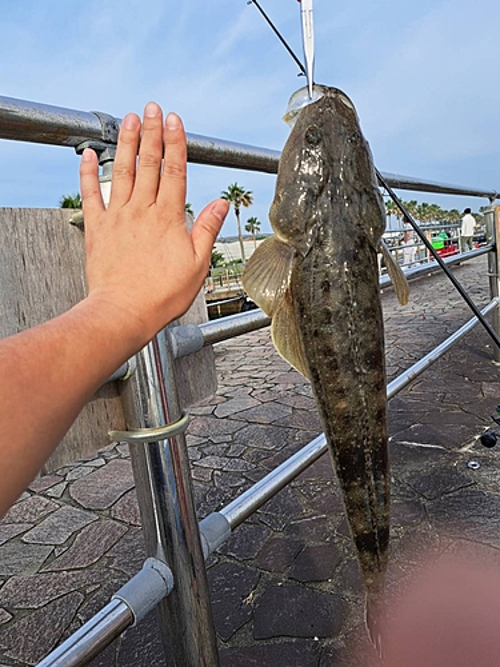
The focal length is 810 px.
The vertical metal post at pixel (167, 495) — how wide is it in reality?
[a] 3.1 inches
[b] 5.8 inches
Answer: a
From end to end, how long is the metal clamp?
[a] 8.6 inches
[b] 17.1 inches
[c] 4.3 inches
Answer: c
